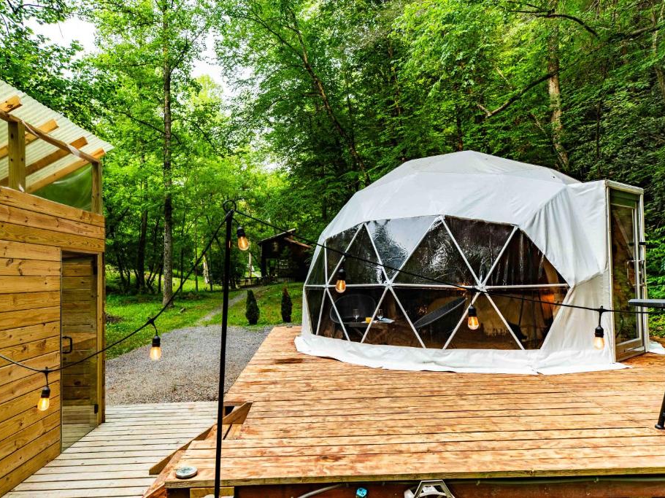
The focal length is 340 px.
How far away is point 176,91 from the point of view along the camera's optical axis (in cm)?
1579

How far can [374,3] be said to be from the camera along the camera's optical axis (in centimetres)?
1081

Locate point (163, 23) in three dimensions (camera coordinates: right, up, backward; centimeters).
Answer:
(-737, 978, -1425)

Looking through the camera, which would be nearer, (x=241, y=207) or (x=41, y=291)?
(x=41, y=291)

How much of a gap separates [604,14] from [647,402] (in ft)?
29.6

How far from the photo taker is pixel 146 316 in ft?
46.5

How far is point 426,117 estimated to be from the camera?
31.0 feet

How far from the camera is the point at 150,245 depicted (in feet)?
70.6

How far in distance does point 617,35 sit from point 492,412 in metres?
9.74

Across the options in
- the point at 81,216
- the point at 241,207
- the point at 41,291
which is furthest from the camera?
the point at 241,207

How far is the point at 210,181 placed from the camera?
1581cm

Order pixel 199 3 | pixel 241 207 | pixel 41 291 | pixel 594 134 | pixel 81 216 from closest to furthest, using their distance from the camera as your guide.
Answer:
pixel 41 291 → pixel 81 216 → pixel 594 134 → pixel 199 3 → pixel 241 207

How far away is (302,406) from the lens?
11.6 feet

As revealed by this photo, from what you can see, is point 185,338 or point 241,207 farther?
point 241,207

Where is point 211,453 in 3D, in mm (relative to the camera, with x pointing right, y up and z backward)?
(-964, -1616, -2618)

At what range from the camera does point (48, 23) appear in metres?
8.91

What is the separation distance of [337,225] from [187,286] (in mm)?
20368

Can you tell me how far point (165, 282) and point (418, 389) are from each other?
13.3 metres

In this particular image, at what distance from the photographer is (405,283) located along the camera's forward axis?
5059mm

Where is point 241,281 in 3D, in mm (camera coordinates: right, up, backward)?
(-7245, -2609, -26394)

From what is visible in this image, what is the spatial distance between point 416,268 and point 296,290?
13.2 m

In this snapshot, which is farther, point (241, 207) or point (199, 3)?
point (241, 207)

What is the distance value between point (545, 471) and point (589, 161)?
9.24m
